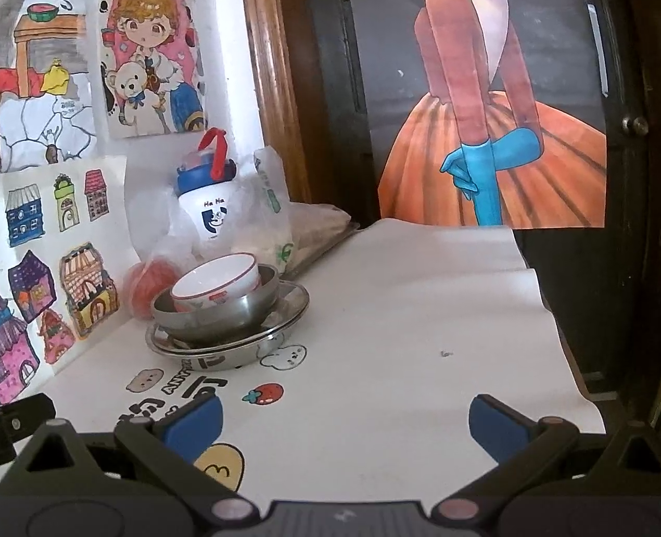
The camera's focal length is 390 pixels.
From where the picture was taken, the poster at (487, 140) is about 84 cm away.
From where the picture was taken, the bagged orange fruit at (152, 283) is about 43 cm away.
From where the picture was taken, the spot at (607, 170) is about 78 cm away.
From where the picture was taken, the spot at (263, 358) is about 33 cm away.
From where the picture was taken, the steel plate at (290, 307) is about 36 cm away.
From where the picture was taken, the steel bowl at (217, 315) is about 31 cm away.
